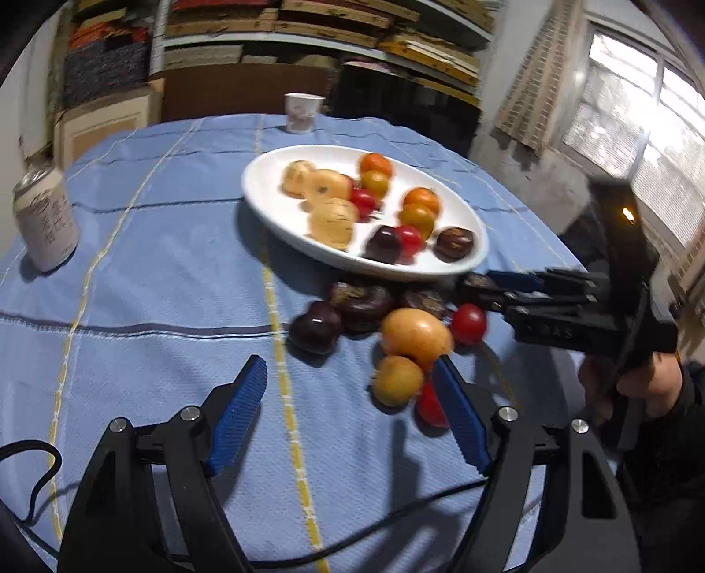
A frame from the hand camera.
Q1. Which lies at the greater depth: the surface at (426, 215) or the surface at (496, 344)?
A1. The surface at (426, 215)

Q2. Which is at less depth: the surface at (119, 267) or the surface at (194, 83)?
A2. The surface at (119, 267)

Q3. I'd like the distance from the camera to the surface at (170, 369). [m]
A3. 0.128 metres

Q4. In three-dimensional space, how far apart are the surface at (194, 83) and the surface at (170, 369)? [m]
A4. 1.371 metres

